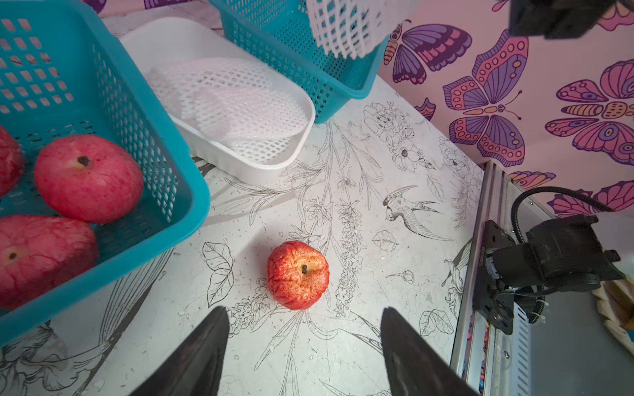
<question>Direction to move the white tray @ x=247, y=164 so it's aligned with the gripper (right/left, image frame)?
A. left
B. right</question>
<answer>B. right</answer>
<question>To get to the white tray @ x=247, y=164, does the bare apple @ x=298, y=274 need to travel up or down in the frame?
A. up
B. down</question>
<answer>A. up</answer>
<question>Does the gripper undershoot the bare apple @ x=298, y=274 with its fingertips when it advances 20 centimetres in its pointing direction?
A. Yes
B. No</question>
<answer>B. No</answer>
